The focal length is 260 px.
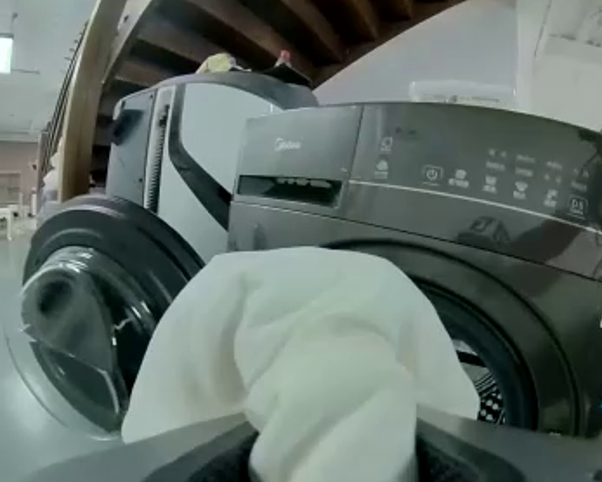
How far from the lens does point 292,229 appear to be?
0.332 meters

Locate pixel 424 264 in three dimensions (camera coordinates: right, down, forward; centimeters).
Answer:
(12.3, 2.2, 24.4)

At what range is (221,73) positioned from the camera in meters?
0.654

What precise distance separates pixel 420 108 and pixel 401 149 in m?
0.048

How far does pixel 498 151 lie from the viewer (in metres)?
0.197

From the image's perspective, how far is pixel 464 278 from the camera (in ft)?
0.728

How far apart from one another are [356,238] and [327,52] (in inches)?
74.44

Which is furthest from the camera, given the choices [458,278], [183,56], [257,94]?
[183,56]

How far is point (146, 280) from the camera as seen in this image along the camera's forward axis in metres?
0.341

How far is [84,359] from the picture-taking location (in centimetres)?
27.8

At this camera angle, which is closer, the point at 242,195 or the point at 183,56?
the point at 242,195

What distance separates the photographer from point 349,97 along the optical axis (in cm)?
175.1

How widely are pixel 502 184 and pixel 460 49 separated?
6.181ft

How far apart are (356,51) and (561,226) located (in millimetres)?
2038

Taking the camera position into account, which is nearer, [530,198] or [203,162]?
[530,198]

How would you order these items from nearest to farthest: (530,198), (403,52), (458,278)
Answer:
(530,198) → (458,278) → (403,52)

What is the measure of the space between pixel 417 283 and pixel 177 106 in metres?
0.734

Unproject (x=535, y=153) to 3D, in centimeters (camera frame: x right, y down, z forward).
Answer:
(20.5, -8.5, 17.9)

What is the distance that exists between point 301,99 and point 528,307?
0.747 m

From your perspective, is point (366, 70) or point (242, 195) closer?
point (242, 195)

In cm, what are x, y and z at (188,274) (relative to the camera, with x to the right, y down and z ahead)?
(-15.8, 4.5, 35.1)

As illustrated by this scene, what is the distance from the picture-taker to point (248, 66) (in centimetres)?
167.9

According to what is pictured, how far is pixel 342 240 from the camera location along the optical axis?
0.291m
